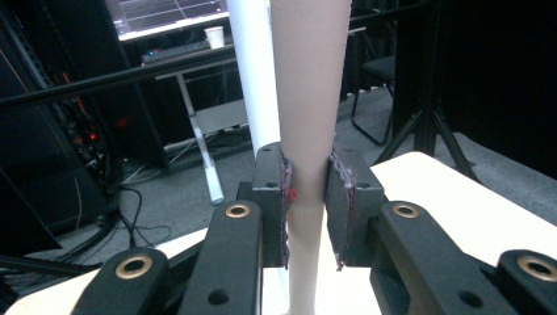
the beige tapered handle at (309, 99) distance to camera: 8 centimeters
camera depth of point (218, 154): 205 centimeters
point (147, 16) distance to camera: 164 centimeters
